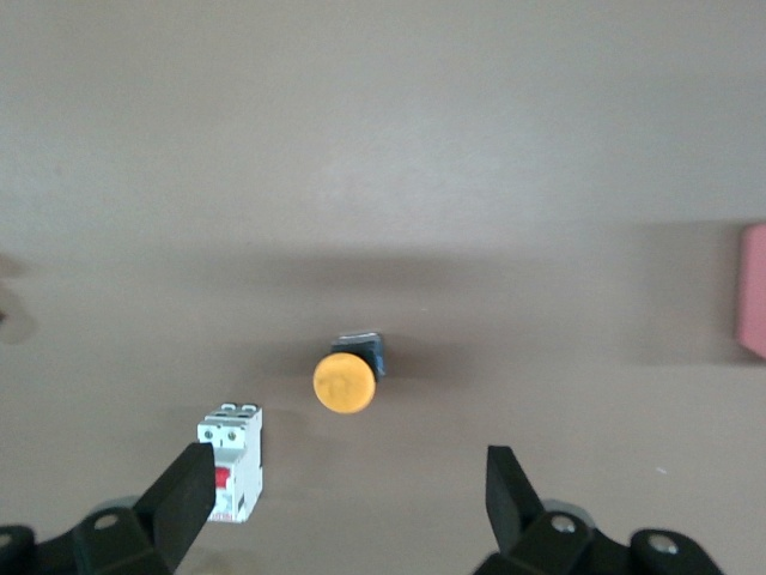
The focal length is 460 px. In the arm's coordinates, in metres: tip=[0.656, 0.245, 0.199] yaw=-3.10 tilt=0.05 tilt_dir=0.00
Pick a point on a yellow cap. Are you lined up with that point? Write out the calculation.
Yellow cap: pixel (344, 380)
Where the gripper would land: (381, 338)
Error right in the image ≈ -0.020 m
Error up in the image ≈ -0.011 m
Image right, in the arm's axes = (cos(yaw), sin(yaw)) = (cos(-3.10), sin(-3.10)) = (-0.999, -0.042)
Image up, in the arm's axes = (-sin(yaw), cos(yaw)) = (0.042, -0.999)
Move = error right × image right + error up × image up = -0.020 × (-0.999, -0.042) + (-0.011) × (0.042, -0.999) = (0.020, 0.012) m
New position = tip + move = (0.656, 0.245) + (0.020, 0.012) = (0.676, 0.257) m
Length of the move = √(0.020² + 0.012²) = 0.023 m
Lined up (within 0.02 m)? 0.023 ≥ 0.02, so no
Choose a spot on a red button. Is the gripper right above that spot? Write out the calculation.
Red button: pixel (224, 476)
Where the gripper would land: (381, 338)
Error right in the image ≈ -0.107 m
Error up in the image ≈ -0.084 m
Image right, in the arm's axes = (cos(yaw), sin(yaw)) = (cos(-3.10), sin(-3.10)) = (-0.999, -0.042)
Image up, in the arm's axes = (-sin(yaw), cos(yaw)) = (0.042, -0.999)
Move = error right × image right + error up × image up = -0.107 × (-0.999, -0.042) + (-0.084) × (0.042, -0.999) = (0.103, 0.088) m
New position = tip + move = (0.656, 0.245) + (0.103, 0.088) = (0.759, 0.333) m
Length of the move = √(0.103² + 0.088²) = 0.135 m
Lined up (within 0.02 m)? 0.135 ≥ 0.02, so no
